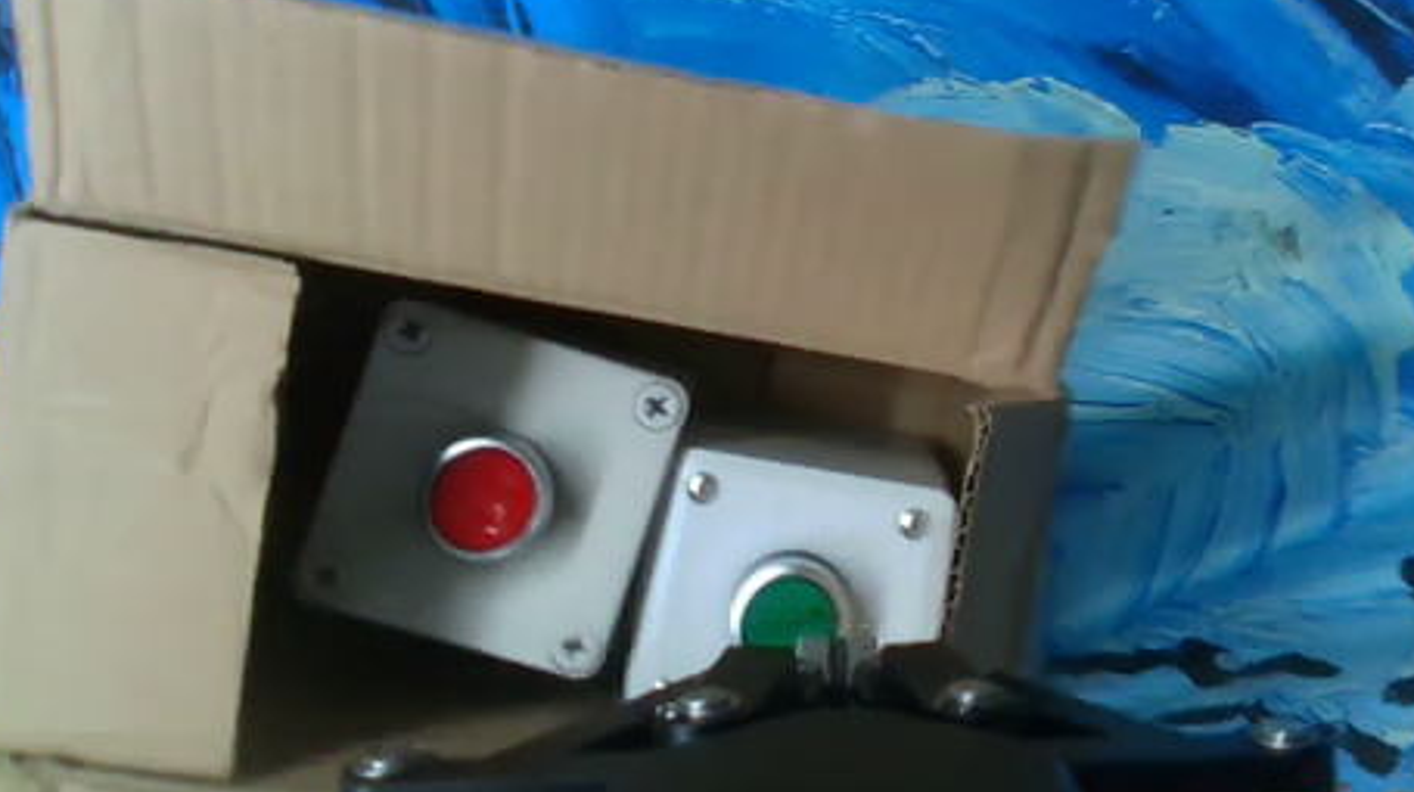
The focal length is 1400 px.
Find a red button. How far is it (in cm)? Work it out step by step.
Pixel: (486, 495)
Edges: (430, 498), (542, 498)
Size in pixels = 542 − 430 = 112 px
Actual size ≈ 2.5 cm
Depth = focal length × actual size ÷ size in pixels = 1400 × 2.5 ÷ 112 = 31.2 cm
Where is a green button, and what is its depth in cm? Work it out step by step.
Pixel: (787, 613)
Edges: (740, 624), (830, 600)
Size in pixels = √((830 − 740)² + (624 − 600)²) = 93 px
Actual size ≈ 2.2 cm
Depth = focal length × actual size ÷ size in pixels = 1400 × 2.2 ÷ 93 = 33.1 cm
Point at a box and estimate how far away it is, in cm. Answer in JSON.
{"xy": [306, 153], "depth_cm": 25.8}
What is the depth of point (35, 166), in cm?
26.7
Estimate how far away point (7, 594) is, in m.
0.271
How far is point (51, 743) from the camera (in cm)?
27.1
